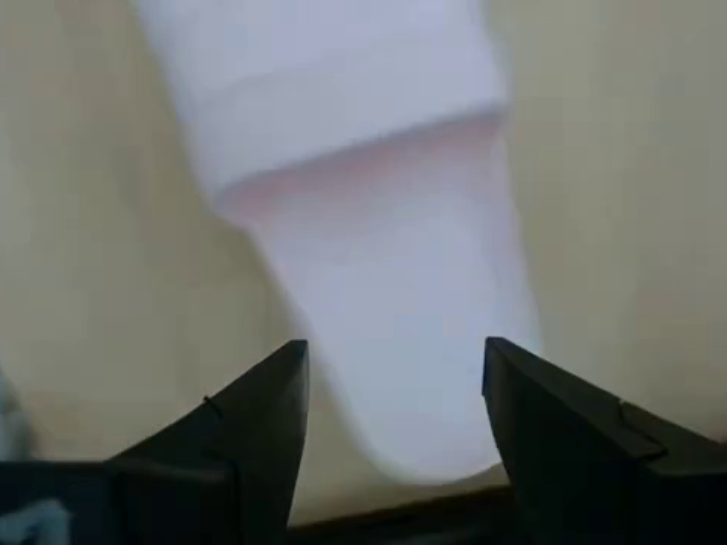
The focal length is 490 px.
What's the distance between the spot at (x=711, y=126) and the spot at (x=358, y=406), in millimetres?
Approx. 179 millimetres.
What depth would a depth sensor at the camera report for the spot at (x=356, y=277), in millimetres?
Approx. 192 millimetres.
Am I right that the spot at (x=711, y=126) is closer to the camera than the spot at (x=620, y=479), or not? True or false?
False.
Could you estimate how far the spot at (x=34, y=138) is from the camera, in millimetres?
Approx. 177 millimetres.
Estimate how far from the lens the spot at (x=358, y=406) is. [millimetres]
Approx. 212 millimetres.
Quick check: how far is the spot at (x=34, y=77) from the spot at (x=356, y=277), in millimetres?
Approx. 138 millimetres.
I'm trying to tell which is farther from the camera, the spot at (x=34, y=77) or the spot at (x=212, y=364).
The spot at (x=212, y=364).
